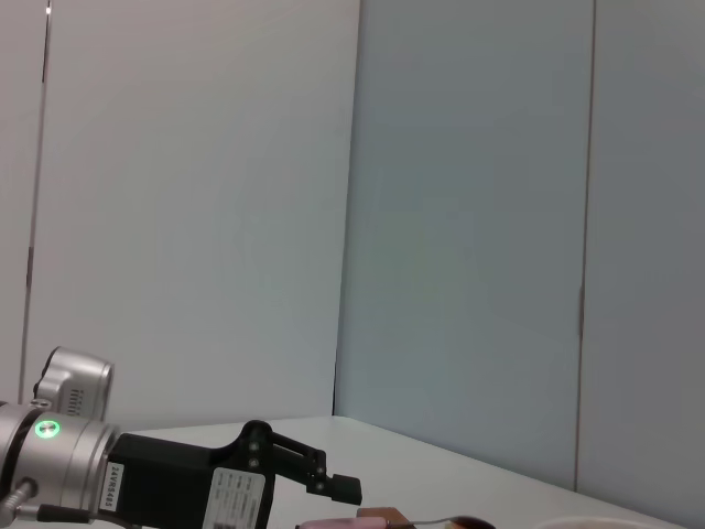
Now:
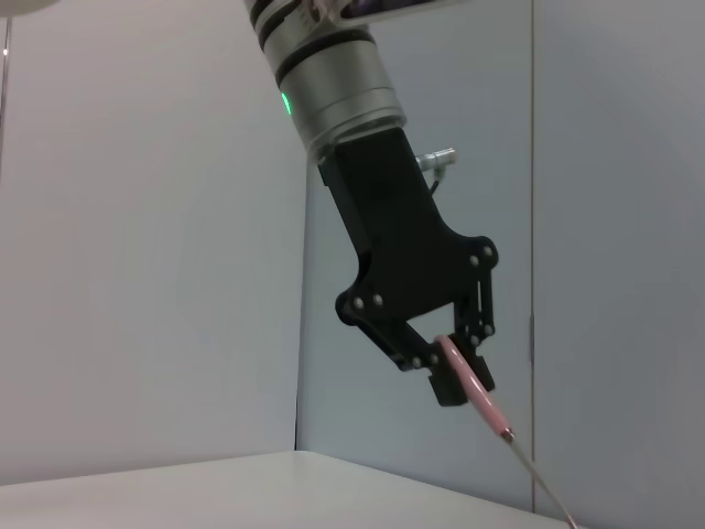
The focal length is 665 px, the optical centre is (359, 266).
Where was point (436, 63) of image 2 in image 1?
[491, 18]
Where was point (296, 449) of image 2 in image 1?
[333, 413]
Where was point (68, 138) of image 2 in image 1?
[112, 93]
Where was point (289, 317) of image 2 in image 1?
[329, 282]
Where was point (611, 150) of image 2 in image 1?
[678, 113]
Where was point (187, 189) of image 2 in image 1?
[230, 148]
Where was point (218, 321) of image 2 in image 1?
[258, 283]
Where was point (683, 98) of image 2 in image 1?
out of view
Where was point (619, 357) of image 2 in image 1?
[675, 335]
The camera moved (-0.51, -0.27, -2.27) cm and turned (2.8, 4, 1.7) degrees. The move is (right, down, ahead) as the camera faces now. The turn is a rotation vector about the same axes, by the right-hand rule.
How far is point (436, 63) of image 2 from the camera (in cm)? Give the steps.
In image 1: (491, 18)
Lens distortion: small
Without the rotation = (491, 18) rotated by (-2.8, -4, -1.7) degrees = (435, 54)
Shift in y = 54 - 63 = -9 px, too small to triangulate
Depth ≈ 84.2 cm
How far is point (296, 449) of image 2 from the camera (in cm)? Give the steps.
In image 1: (333, 413)
Lens distortion: small
Without the rotation = (333, 413) rotated by (-2.8, -4, -1.7) degrees = (291, 450)
Shift in x = 291 - 296 = -5 px, too small to triangulate
Depth ≈ 97.2 cm
